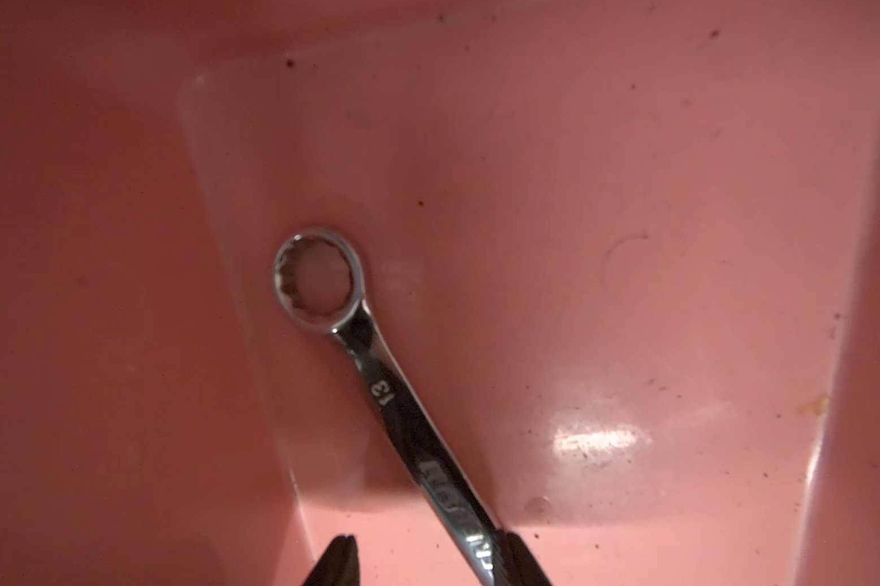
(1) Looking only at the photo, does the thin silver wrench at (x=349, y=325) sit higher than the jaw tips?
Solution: yes
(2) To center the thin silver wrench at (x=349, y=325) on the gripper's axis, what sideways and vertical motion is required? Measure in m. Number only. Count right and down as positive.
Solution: (-0.02, -0.05)
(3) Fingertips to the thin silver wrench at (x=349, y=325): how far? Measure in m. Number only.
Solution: 0.06
